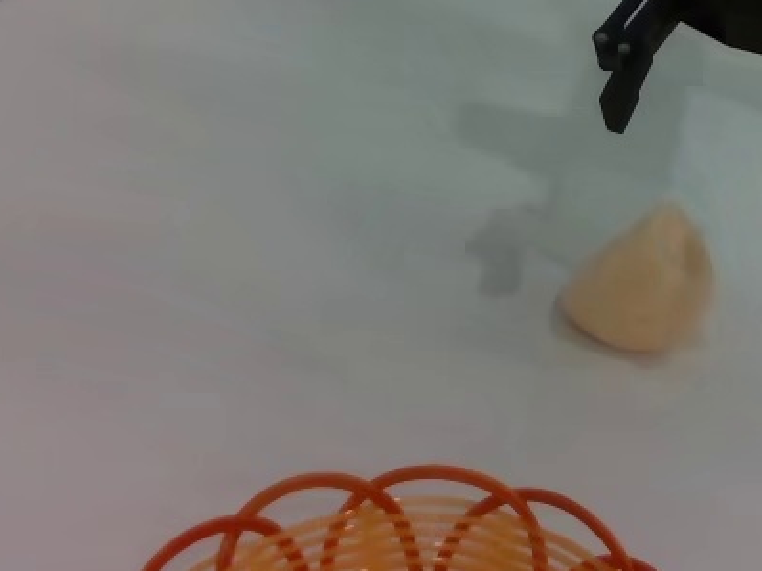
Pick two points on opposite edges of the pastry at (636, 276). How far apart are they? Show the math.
Physical span ≈ 5.3 cm
Edge pixels: (605, 245), (694, 335)
Apparent span = √((694 - 605)² + (335 - 245)²) = 127 px
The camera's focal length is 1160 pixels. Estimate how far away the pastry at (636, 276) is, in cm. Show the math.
Depth = focal length · physical span / apparent span = 1160 · 5.3 / 127 = 48.4 cm
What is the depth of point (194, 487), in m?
0.363
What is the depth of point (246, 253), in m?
0.468
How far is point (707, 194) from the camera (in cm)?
58.8
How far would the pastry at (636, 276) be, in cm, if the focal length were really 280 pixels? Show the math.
Depth = focal length · physical span / apparent span = 280 · 5.3 / 127 = 11.7 cm
